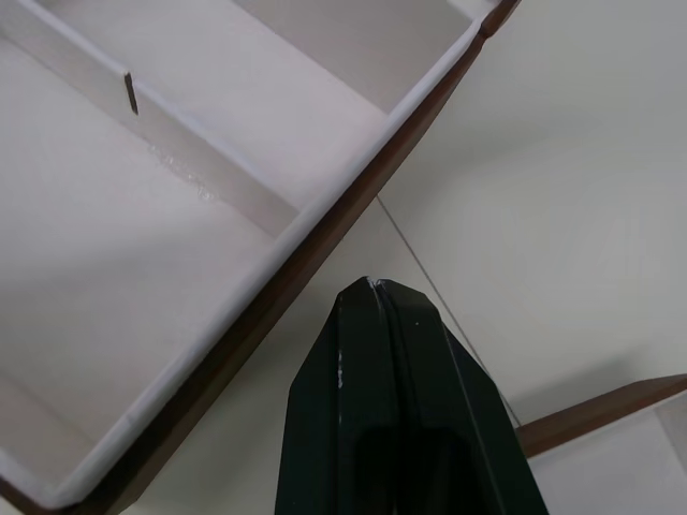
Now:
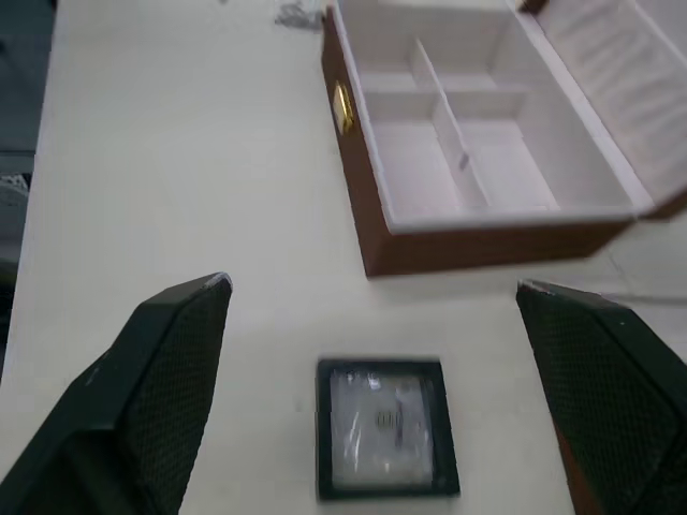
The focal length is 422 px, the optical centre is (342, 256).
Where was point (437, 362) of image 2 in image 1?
out of view
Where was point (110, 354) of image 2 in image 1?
on the gripper
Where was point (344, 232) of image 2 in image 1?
out of view
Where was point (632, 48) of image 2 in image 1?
out of view
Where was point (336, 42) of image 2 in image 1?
out of view
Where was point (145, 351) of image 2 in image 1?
on the gripper
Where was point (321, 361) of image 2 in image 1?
out of view
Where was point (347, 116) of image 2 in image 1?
out of view
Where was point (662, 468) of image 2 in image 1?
on the gripper
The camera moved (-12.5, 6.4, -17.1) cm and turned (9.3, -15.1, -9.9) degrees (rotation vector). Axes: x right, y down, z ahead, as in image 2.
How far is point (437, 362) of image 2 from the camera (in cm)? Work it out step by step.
Same point in image 1: out of view, so can't triangulate
Depth: about 23.3 cm
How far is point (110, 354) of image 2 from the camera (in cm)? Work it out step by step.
Same point in image 1: it moves with the camera, so can't triangulate
Depth: about 6.4 cm
